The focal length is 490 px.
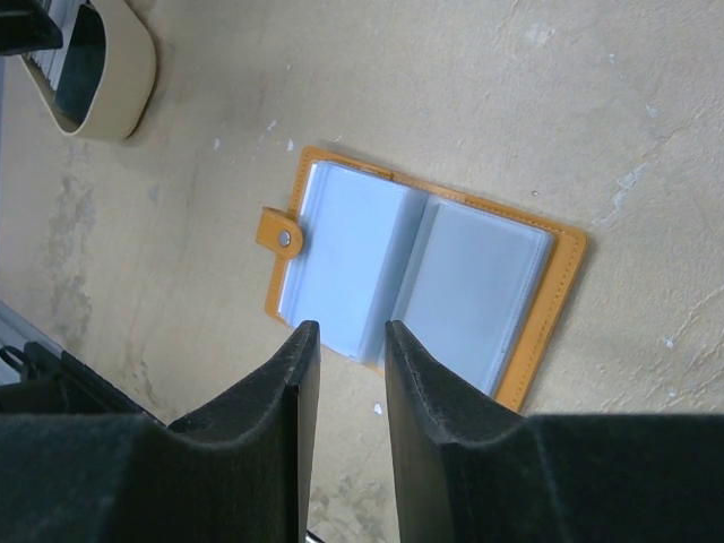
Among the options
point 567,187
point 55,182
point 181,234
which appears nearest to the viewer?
point 567,187

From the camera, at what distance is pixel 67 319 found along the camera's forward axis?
0.49 meters

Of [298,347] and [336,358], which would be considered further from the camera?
[336,358]

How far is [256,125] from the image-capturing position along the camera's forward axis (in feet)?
1.04

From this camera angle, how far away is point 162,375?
390mm

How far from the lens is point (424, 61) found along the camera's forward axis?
24.6 cm

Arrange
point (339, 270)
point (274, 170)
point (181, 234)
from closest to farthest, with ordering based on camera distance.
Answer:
point (339, 270)
point (274, 170)
point (181, 234)

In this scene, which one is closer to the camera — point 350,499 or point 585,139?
point 585,139

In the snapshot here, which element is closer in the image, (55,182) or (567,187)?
(567,187)

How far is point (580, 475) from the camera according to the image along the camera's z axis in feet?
0.10

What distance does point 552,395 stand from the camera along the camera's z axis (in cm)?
21.4

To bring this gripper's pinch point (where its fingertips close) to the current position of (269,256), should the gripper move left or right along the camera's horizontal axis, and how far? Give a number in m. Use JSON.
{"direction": "left", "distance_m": 0.056}

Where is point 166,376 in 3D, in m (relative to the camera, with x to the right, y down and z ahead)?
(-0.155, 0.083, 0.386)

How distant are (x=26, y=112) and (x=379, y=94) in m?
0.47

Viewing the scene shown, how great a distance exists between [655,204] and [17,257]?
2.068 ft

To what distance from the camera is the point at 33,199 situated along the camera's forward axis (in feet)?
1.73

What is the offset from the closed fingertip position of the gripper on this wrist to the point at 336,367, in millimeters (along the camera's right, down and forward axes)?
(-12, 38, 135)

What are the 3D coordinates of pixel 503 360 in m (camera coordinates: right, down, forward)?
(0.062, 0.039, 0.217)

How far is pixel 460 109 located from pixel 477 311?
0.316 ft

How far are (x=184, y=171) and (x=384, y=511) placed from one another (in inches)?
10.61

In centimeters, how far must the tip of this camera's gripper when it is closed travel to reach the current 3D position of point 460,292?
9.1

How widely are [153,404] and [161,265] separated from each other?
0.380ft

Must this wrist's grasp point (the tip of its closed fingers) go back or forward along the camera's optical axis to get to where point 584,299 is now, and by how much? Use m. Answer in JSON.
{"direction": "forward", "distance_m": 0.056}

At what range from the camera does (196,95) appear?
1.161ft

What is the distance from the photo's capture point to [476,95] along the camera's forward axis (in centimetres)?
23.1

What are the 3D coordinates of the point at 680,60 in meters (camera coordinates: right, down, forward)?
(0.119, -0.079, 0.184)

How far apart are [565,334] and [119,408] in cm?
38.0
